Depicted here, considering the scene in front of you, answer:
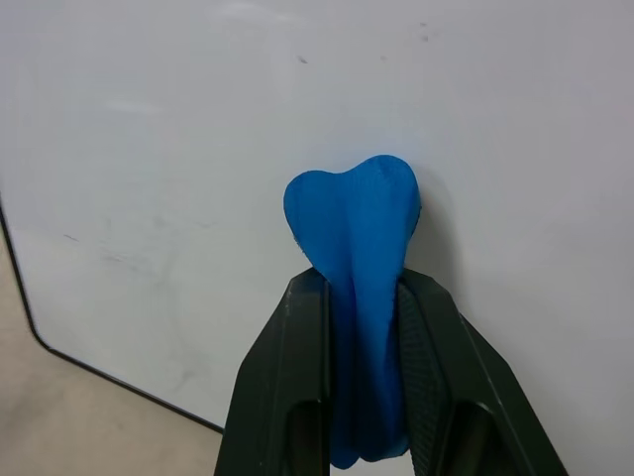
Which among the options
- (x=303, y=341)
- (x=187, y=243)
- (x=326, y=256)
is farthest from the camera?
(x=187, y=243)

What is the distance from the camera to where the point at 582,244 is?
0.10 meters

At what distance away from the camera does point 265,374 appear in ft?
0.21

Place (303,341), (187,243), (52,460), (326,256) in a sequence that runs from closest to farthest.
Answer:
1. (303,341)
2. (326,256)
3. (187,243)
4. (52,460)

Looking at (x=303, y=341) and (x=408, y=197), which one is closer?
(x=303, y=341)

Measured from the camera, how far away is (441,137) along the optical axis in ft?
0.32

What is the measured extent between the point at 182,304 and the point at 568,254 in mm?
144

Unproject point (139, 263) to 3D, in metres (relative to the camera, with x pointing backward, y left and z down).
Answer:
(-0.168, 0.074, 0.011)

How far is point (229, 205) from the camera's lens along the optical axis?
13.2 cm

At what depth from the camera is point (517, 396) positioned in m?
0.06

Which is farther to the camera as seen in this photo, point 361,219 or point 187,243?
point 187,243

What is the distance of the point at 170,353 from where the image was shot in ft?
0.64

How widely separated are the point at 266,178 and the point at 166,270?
7.0 centimetres

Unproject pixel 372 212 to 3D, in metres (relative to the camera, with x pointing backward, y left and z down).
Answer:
(-0.091, -0.014, -0.006)

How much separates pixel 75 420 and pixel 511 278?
0.22 m

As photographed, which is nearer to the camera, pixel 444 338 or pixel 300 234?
pixel 444 338

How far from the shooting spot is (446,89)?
0.305 ft

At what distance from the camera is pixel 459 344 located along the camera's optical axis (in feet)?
0.22

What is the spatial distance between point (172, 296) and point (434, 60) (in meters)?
0.14

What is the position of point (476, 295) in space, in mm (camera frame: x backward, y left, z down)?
(-115, -49, 17)

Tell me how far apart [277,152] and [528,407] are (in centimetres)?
8.9

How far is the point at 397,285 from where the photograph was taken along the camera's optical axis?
86 mm

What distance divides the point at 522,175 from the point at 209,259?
0.11 metres
